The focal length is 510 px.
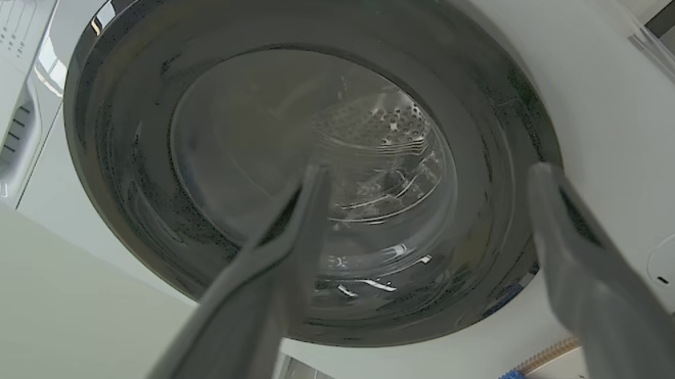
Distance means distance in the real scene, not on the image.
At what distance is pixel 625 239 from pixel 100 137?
0.549m

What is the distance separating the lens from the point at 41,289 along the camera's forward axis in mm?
1381

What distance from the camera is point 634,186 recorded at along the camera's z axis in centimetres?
46.6

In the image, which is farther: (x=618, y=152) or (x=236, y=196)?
(x=236, y=196)

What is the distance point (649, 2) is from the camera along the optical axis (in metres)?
0.881

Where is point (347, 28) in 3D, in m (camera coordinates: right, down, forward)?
(0.008, -0.128, 0.395)

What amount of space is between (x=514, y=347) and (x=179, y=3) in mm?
565

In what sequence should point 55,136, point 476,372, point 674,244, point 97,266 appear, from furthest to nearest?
point 97,266 → point 476,372 → point 55,136 → point 674,244

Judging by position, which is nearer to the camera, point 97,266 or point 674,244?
point 674,244

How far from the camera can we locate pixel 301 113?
53.9cm

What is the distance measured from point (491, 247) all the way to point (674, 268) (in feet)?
0.751

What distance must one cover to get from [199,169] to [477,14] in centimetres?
36.2

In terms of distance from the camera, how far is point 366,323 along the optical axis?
626mm

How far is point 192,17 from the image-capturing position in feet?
1.369

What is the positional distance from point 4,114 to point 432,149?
0.454 metres

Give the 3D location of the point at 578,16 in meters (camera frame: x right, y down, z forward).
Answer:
(0.194, -0.141, 0.375)

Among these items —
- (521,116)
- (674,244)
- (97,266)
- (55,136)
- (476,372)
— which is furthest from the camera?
(97,266)

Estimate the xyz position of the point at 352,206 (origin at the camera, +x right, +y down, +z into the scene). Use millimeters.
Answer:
(19, 20, 617)

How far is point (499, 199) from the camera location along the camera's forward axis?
18.17 inches

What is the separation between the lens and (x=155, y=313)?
1.470 metres

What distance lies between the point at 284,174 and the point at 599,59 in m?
0.358

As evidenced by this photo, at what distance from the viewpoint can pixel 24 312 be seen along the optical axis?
133.4 centimetres

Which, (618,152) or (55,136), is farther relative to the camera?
(55,136)
